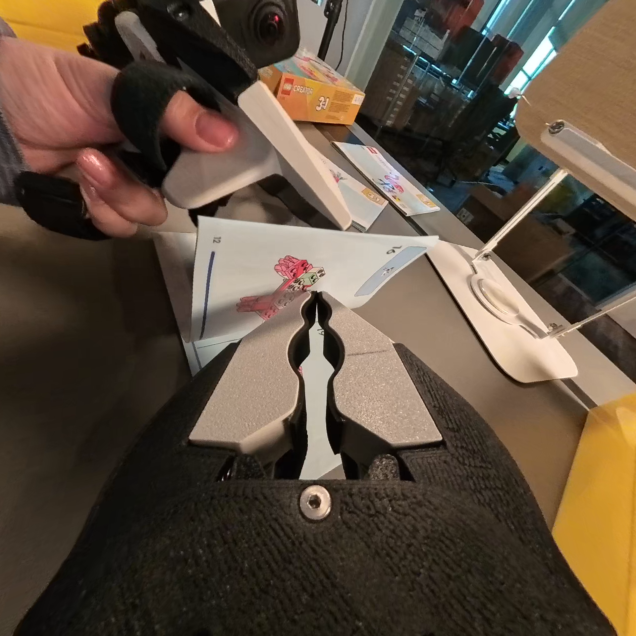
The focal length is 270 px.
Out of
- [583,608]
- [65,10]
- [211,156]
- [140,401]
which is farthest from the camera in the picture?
[65,10]

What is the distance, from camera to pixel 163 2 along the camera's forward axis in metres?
0.100

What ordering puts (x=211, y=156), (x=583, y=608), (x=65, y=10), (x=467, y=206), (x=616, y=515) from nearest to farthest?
(x=583, y=608) → (x=211, y=156) → (x=616, y=515) → (x=65, y=10) → (x=467, y=206)

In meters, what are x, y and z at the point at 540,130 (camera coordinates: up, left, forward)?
(0.201, -0.239, 0.286)

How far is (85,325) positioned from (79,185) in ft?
0.234

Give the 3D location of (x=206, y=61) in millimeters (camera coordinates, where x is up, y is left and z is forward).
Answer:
(100, 44, 104)

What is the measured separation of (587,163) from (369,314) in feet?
0.821

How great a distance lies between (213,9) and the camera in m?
0.147

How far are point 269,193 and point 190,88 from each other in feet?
0.175

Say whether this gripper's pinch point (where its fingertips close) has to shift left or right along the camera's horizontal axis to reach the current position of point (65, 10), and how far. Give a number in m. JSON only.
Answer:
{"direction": "left", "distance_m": 0.199}

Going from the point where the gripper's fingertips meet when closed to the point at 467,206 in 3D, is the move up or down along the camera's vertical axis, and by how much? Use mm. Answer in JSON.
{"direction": "up", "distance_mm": 1111}

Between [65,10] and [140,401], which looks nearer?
[140,401]

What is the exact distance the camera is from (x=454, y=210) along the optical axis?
2.997m

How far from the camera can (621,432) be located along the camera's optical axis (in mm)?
227

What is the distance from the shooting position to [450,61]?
3090 millimetres

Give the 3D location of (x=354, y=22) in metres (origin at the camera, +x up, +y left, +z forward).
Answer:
(2.827, -0.350, 2.555)

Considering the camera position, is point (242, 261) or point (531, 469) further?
point (531, 469)

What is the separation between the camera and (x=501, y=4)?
3622 millimetres

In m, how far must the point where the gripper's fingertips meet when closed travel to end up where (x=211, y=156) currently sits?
0.081

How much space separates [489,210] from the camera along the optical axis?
2479 millimetres

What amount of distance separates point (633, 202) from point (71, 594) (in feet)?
1.298

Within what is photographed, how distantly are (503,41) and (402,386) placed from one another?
17.873ft

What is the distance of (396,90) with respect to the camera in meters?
3.039

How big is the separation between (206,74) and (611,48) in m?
0.392

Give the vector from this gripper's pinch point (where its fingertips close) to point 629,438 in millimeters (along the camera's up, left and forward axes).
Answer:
(-110, -249, 59)

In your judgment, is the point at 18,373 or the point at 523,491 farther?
the point at 18,373

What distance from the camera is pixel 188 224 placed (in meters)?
0.221
